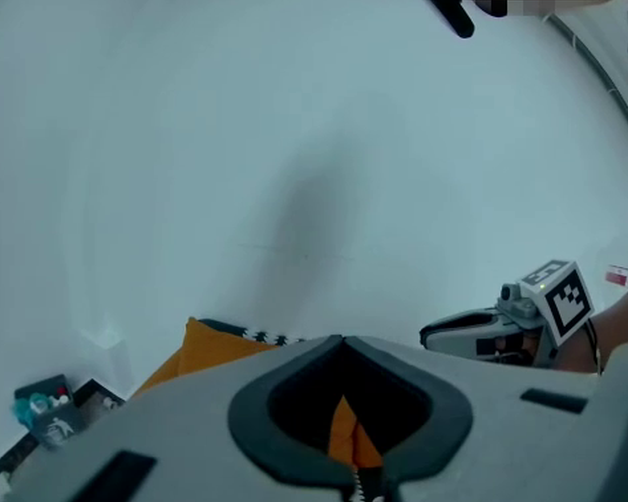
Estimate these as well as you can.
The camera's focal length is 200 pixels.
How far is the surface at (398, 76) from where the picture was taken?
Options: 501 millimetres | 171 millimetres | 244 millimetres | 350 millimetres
501 millimetres
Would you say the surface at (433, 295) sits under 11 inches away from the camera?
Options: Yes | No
No
